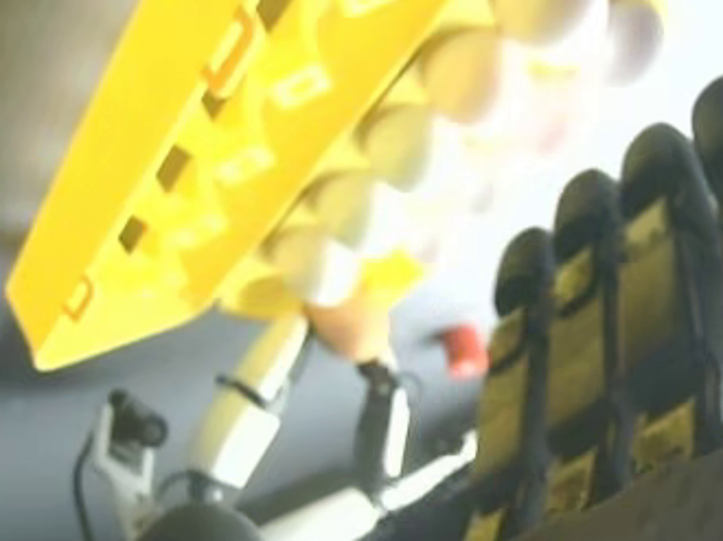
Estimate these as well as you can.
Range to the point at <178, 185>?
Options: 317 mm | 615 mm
317 mm
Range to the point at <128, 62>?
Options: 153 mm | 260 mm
260 mm
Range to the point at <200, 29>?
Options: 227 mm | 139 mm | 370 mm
227 mm
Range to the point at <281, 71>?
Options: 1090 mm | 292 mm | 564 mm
292 mm
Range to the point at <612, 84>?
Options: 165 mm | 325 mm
325 mm
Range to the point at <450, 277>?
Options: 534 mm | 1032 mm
534 mm
